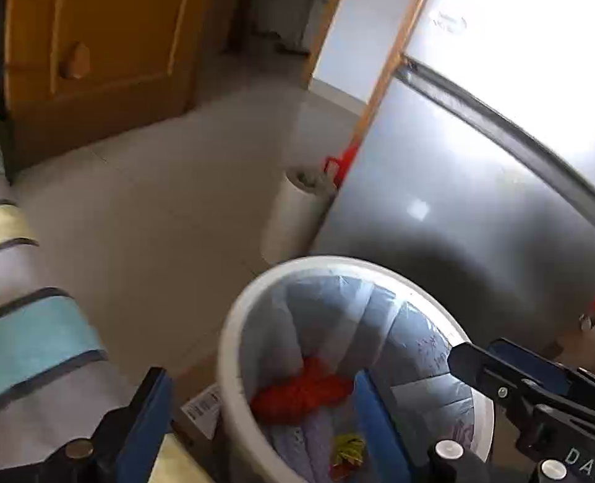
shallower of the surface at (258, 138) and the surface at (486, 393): surface at (486, 393)
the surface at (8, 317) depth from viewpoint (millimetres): 162
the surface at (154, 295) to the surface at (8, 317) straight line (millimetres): 694
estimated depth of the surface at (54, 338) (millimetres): 167
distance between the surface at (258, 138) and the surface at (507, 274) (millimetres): 1269
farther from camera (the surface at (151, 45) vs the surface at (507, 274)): surface at (151, 45)
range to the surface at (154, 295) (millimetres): 830
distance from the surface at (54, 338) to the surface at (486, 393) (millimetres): 220
